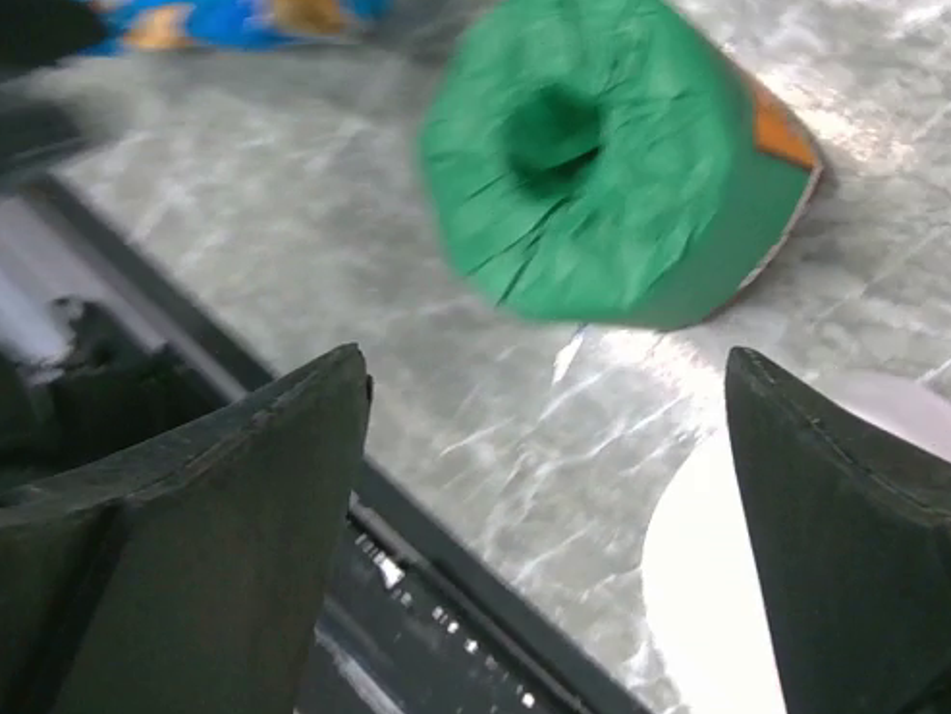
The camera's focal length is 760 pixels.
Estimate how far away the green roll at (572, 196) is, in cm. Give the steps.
True size ≈ 10.4 cm
Edge pixels: (487, 294), (708, 42)
Apparent size = √((708 - 487)² + (294 - 42)²) = 335 px
Distance from the camera = focal length · true size / apparent size = 760 · 10.4 / 335 = 23.6 cm
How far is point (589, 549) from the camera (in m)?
0.354
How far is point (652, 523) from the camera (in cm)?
23.1
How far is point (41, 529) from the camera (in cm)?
6.1
